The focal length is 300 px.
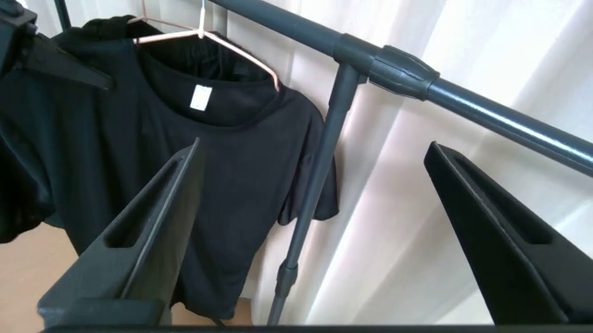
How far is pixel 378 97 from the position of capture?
0.433 m

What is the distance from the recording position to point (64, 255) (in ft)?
4.010
